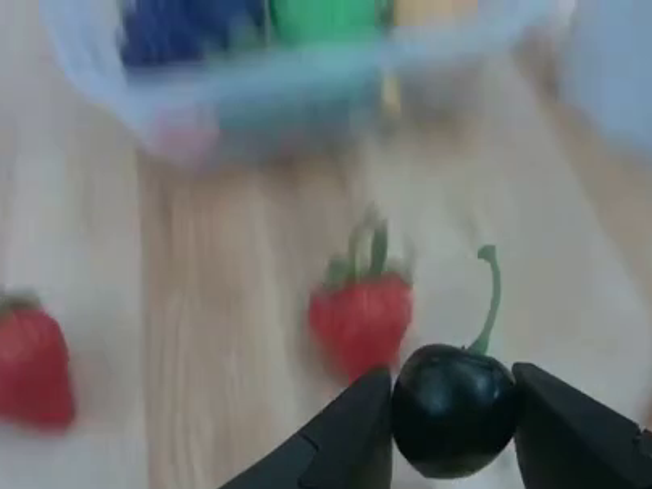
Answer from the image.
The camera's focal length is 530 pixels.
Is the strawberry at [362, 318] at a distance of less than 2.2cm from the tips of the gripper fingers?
No
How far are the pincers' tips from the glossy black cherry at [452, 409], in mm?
14mm
